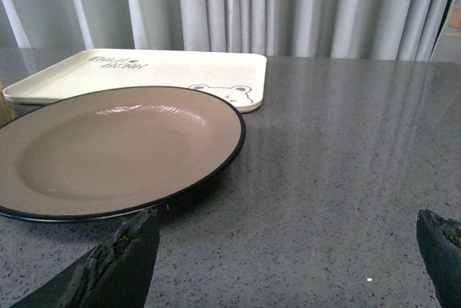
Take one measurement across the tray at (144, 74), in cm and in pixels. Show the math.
True size ~ 38.9 cm
Edge pixels: (32, 74), (264, 84)
Size in pixels = sqrt((264 - 32)**2 + (84 - 74)**2) = 232 px
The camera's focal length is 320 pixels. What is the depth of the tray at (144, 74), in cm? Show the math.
Depth = focal length * true size / size in pixels = 320 * 38.9 / 232 = 53.7 cm
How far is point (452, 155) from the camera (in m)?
0.36
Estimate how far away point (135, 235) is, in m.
0.08
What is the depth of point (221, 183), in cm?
30.5
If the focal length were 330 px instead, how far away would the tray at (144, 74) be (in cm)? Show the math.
Depth = focal length * true size / size in pixels = 330 * 38.9 / 232 = 55.3 cm
